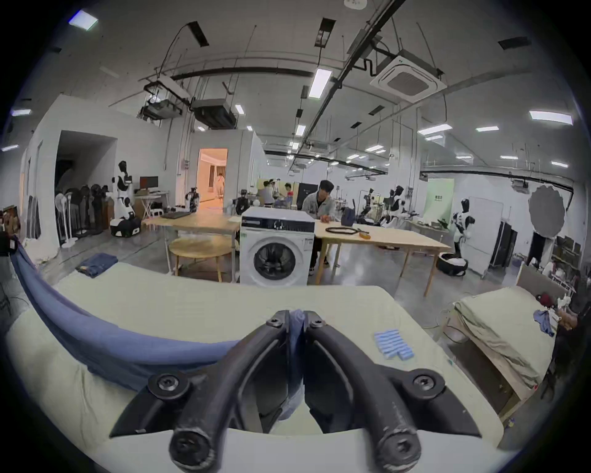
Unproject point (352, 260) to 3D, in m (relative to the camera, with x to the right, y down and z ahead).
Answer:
(1.065, 0.437, 3.135)

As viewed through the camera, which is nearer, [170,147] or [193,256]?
[193,256]

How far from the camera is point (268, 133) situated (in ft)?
24.60

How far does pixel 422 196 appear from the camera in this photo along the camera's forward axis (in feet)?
17.49

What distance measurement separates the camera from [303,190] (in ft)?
25.67

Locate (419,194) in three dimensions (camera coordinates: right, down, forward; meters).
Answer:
(4.636, -1.559, 5.358)

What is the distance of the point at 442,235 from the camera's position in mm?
3234

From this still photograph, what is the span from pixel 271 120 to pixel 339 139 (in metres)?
3.58

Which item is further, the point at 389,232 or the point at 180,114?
the point at 180,114

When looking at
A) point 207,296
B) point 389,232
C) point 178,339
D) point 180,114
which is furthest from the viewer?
point 180,114

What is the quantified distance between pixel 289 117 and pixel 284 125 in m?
0.52

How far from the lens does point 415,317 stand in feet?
4.89

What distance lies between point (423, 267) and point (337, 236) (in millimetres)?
2771

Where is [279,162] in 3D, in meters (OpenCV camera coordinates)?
(-0.724, -3.379, 7.549)

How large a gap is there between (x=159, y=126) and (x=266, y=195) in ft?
15.10

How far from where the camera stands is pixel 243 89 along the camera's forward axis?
5140 millimetres

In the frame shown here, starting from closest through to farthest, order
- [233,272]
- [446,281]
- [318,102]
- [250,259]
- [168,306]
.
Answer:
[168,306], [250,259], [233,272], [446,281], [318,102]

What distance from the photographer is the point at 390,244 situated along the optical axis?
1.46 metres

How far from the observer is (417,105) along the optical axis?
3252 millimetres

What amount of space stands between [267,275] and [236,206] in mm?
1569

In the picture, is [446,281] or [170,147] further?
[170,147]

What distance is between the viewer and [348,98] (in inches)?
210.28

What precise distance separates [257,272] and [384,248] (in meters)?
3.62
